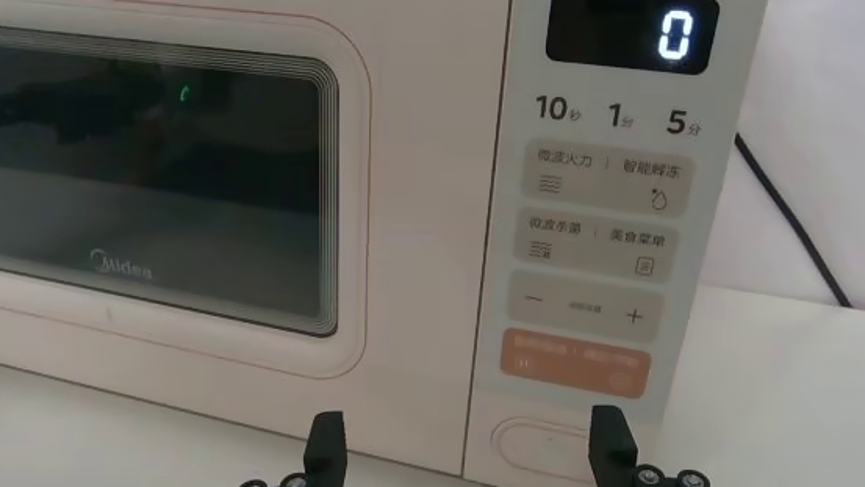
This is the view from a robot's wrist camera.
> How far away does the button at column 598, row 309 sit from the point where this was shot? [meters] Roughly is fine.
0.23
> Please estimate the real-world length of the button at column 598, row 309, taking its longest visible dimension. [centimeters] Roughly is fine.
6
